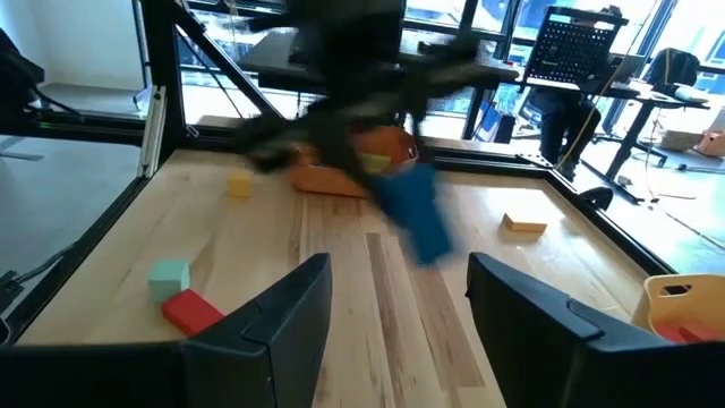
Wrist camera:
The red block at (193, 315) lands on which side, left or right, if the image is flipped side-to-side? right
If the teal cube at (170, 281) gets towed away from the middle of the image, which side goes last, left or right? right
